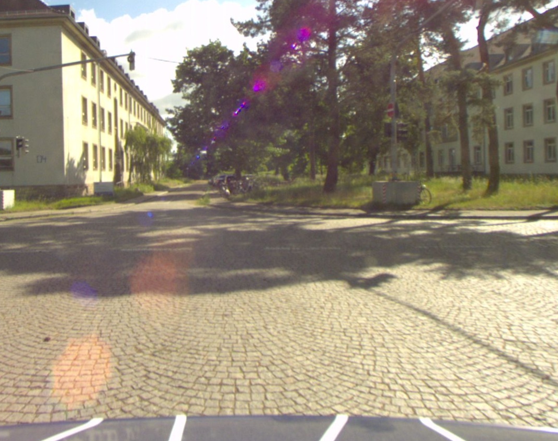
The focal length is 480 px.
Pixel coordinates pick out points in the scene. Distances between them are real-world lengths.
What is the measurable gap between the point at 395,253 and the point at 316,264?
2114 millimetres

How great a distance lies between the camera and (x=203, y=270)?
27.3ft

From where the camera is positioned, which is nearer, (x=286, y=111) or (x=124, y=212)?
(x=124, y=212)

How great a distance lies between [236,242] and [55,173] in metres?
22.2

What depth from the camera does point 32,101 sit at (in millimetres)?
28125

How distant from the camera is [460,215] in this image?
61.2 feet

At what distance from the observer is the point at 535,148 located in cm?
5039

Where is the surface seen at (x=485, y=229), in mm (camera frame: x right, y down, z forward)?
(5344, 180, 14540)

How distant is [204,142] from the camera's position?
39254 mm

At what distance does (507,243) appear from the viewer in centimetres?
1205

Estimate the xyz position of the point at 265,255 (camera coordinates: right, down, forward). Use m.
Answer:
(-0.41, 0.69, 9.98)

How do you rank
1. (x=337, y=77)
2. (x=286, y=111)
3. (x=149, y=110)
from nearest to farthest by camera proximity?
(x=286, y=111), (x=337, y=77), (x=149, y=110)

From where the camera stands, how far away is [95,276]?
7.62 metres

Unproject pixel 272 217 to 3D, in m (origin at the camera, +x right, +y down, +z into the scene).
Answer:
(-0.49, -0.16, 18.69)

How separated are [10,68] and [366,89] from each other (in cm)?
2228

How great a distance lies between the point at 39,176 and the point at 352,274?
87.7ft

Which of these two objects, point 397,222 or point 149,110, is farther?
point 149,110

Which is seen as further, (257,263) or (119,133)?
(119,133)

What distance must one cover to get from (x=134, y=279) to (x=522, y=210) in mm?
15913

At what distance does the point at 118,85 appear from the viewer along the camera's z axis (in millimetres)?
45472

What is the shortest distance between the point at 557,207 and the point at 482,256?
11.0 meters

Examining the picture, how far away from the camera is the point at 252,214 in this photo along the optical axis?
66.5 ft

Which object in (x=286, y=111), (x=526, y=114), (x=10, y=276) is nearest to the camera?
(x=10, y=276)
